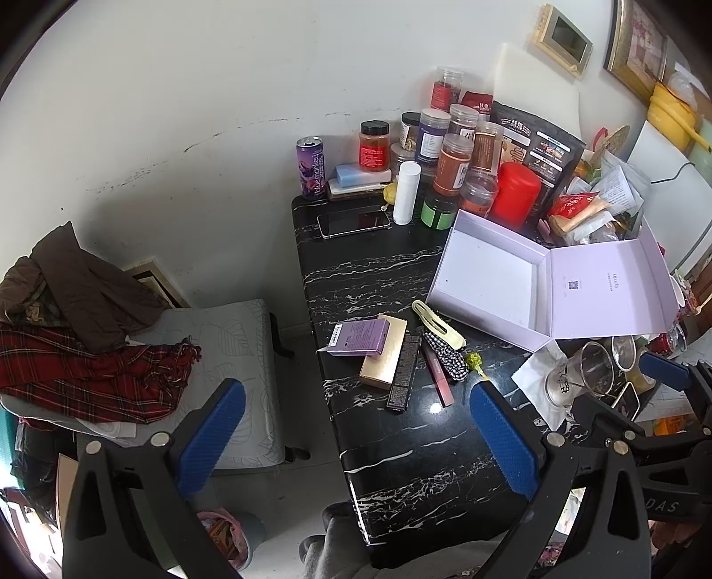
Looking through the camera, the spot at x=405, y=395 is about 13.6 in away.
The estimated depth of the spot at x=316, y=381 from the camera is 43.9 in.
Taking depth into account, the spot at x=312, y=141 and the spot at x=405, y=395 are 19.6 in apart.
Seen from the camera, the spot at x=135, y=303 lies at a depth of 22.4 in.
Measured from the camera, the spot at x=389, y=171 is 21.8 in away.
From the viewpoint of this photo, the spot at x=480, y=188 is 18.4 in away.
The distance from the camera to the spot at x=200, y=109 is 14.6 in.
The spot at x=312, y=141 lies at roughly 19.1 in from the camera.
